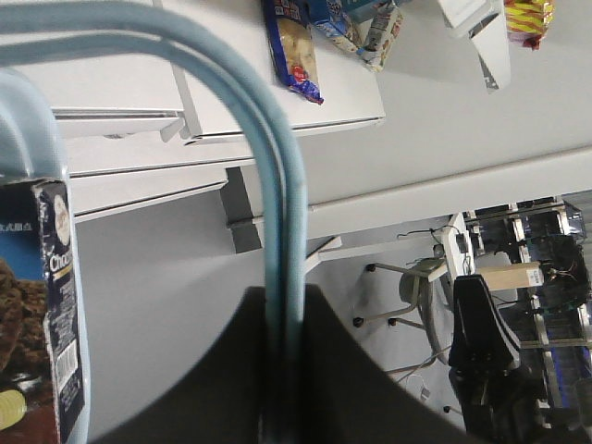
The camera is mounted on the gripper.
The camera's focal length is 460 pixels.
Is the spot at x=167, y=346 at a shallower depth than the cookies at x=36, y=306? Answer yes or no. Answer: no
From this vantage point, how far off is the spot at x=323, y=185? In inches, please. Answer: It's roughly 58.8 in from the lens.
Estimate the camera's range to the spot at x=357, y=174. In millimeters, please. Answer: Its depth is about 1438 mm.
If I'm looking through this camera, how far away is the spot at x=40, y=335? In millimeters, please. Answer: The spot at x=40, y=335 sits about 174 mm away.
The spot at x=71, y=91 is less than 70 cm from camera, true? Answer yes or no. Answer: yes
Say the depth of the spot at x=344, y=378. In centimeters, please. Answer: Its depth is about 7.3 cm.
